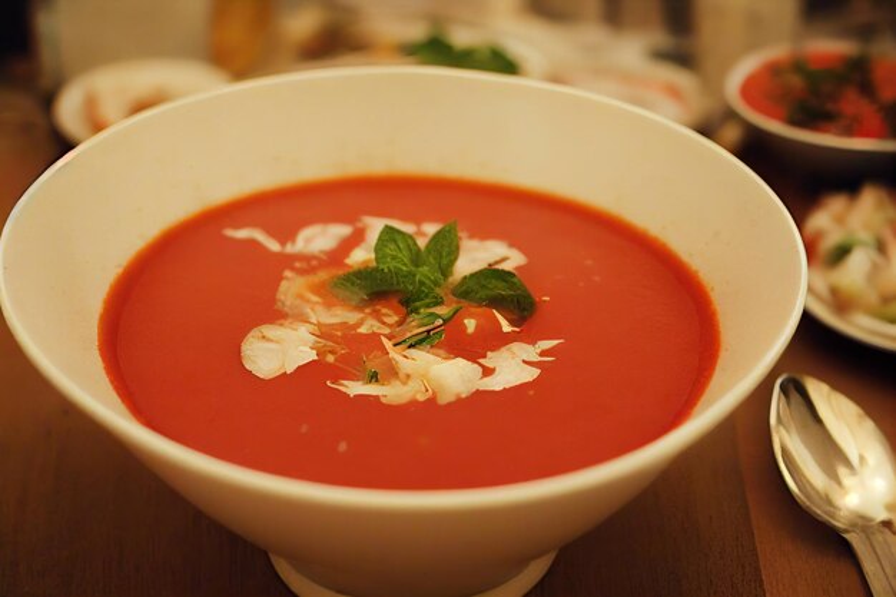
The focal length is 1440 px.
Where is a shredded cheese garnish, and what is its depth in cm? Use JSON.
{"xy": [384, 322], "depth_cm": 34.6}
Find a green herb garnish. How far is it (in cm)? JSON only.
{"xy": [430, 282], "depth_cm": 35.1}
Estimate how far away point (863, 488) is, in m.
0.346
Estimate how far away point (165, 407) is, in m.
0.325
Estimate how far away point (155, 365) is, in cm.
33.9
